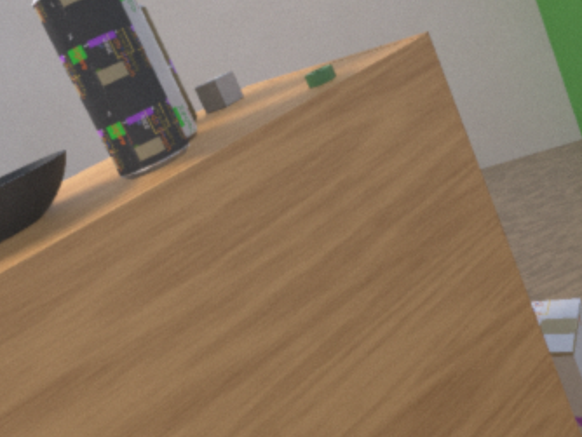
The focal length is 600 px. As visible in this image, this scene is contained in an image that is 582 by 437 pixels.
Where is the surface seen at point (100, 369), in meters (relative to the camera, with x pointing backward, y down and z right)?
(-0.325, 0.081, -0.104)

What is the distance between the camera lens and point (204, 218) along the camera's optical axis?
0.355 meters

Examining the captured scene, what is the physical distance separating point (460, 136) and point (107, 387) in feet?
1.032

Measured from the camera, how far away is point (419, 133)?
1.467ft

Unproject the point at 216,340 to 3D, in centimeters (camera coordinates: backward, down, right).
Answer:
(-36.3, 7.2, -4.5)

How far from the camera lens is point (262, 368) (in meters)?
0.382

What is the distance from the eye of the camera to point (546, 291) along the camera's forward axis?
233.6 centimetres

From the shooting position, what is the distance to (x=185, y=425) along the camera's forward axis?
355 millimetres

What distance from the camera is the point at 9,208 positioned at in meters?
0.362

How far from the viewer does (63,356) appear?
31.4 cm

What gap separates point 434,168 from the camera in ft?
1.500

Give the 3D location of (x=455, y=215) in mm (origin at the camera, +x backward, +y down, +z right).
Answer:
(-471, -4, 126)

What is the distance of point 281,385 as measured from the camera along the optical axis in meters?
0.390
